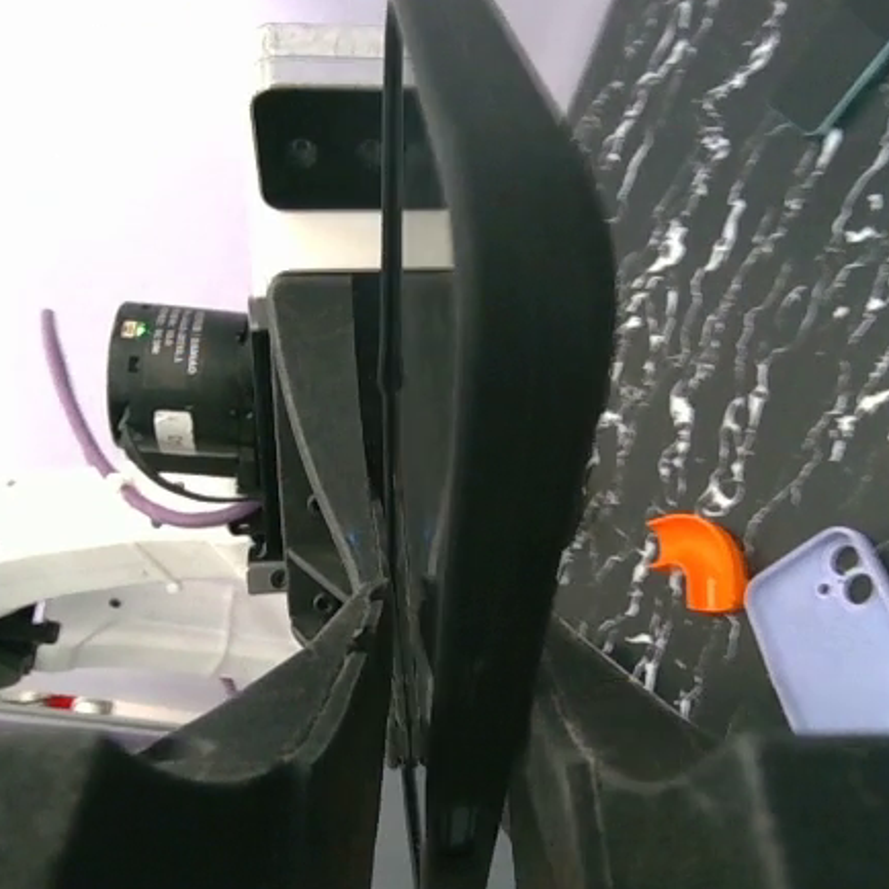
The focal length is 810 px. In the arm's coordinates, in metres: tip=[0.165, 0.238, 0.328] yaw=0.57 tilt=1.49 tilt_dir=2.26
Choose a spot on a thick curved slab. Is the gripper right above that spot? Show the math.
Thick curved slab: pixel (504, 302)
Going straight down, the gripper lands: right of the picture
Offset right in the picture ≈ 0.082 m, ignoring height (the point only appears left of the landing spot because of the viewpoint)
Offset up in the picture ≈ -0.020 m
Picture right, in the arm's axes = (cos(yaw), sin(yaw)) = (cos(0.57), sin(0.57)) = (0.842, 0.540)
Picture up, in the arm's axes = (-sin(yaw), cos(yaw)) = (-0.540, 0.842)
Move = offset right × picture right + offset up × picture up = 0.082 × (0.842, 0.540) + (-0.020) × (-0.540, 0.842) = (0.080, 0.027) m
New position = tip + move = (0.165, 0.238) + (0.080, 0.027) = (0.245, 0.265) m
Distance to move = √(0.080² + 0.027²) = 0.084 m
Lined up (within 0.02 m)? 0.084 ≥ 0.02, so no
